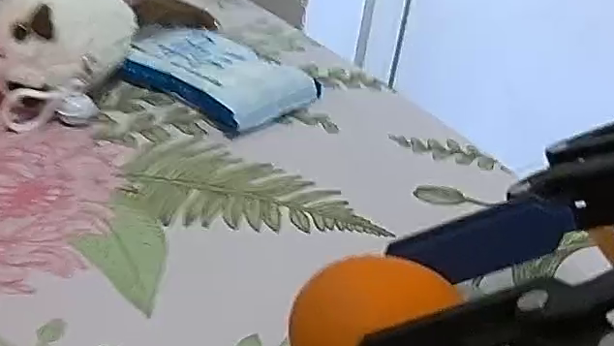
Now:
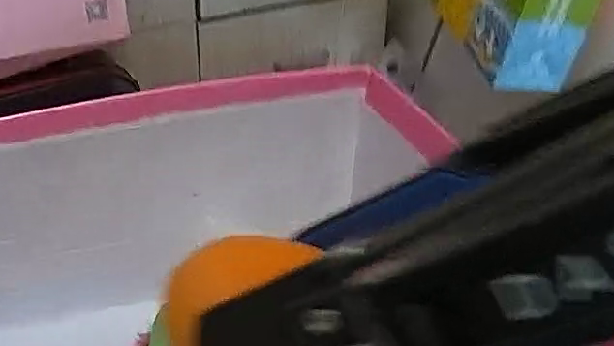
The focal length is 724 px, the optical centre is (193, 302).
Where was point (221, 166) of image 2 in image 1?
out of view
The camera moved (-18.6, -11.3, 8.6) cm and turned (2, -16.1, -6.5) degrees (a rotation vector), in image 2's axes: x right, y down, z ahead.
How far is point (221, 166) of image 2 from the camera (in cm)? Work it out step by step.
Match in image 1: out of view, so can't triangulate
Depth: about 29.5 cm
